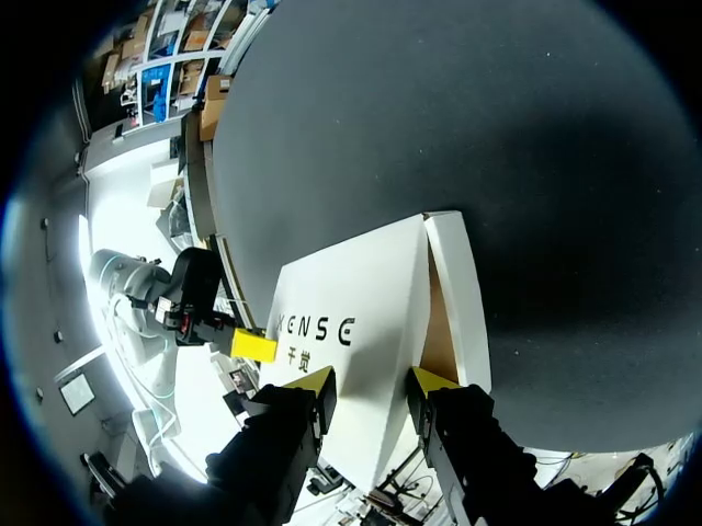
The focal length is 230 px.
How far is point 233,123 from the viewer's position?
37.0 cm

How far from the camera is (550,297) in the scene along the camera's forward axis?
0.11 m

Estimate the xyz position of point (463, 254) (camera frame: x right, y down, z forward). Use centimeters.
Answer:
(5.6, -1.5, 12.7)

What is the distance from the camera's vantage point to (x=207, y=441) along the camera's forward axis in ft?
7.50

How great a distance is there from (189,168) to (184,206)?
3.649ft

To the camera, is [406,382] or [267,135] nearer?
[406,382]

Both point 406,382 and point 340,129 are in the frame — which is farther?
point 340,129

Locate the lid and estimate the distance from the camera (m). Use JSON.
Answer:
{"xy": [351, 295], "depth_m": 0.151}

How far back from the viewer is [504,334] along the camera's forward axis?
0.445ft

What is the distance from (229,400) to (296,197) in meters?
3.34

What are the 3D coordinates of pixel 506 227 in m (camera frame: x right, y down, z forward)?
(0.081, -0.031, 0.115)

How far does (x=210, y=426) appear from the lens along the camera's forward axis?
7.675ft

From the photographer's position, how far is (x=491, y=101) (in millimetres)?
89

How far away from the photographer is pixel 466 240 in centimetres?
13.1

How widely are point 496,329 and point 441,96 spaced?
0.16 metres

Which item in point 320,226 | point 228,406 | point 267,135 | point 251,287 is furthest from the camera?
point 228,406

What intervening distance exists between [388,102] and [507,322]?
179mm

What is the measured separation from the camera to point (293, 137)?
228 mm
